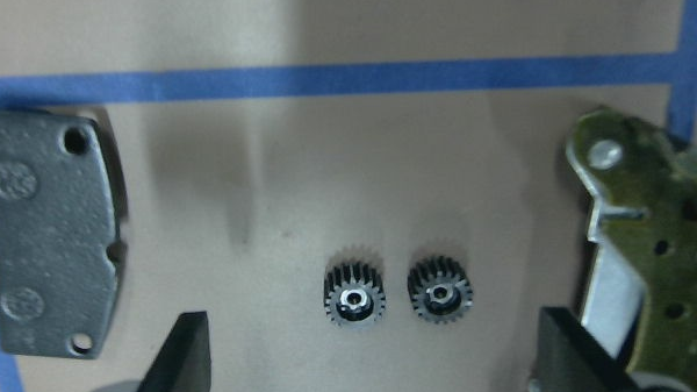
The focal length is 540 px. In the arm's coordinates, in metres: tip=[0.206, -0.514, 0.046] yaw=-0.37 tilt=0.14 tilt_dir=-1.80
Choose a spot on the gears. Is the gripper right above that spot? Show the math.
Gears: at (354, 290)
Spot straight below the gripper: (362, 272)
Error right in the picture ≈ -0.003 m
Error up in the picture ≈ -0.006 m
Picture right, in the arm's axes = (cos(yaw), sin(yaw)) = (cos(-0.37), sin(-0.37)) = (0.932, -0.362)
Picture up, in the arm's axes = (-sin(yaw), cos(yaw)) = (0.362, 0.932)
Move = error right × picture right + error up × picture up = -0.003 × (0.932, -0.362) + (-0.006) × (0.362, 0.932) = (-0.005, -0.005) m
Target = tip + move = (0.206, -0.514) + (-0.005, -0.005) = (0.201, -0.519) m
Distance to move = √((-0.005)² + (-0.005)²) = 0.007 m
Lined up (within 0.02 m)? 0.007 < 0.02, so yes
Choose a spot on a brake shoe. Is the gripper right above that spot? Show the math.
Brake shoe: at (638, 243)
Spot straight below the gripper: (362, 272)
Error right in the picture ≈ 0.088 m
Error up in the picture ≈ 0.014 m
Picture right, in the arm's axes = (cos(yaw), sin(yaw)) = (cos(-0.37), sin(-0.37)) = (0.932, -0.362)
Picture up, in the arm's axes = (-sin(yaw), cos(yaw)) = (0.362, 0.932)
Move = error right × picture right + error up × picture up = 0.088 × (0.932, -0.362) + 0.014 × (0.362, 0.932) = (0.087, -0.019) m
Target = tip + move = (0.206, -0.514) + (0.087, -0.019) = (0.293, -0.533) m
Distance to move = √(0.087² + (-0.019)²) = 0.089 m
Lined up (within 0.02 m)? 0.089 ≥ 0.02, so no
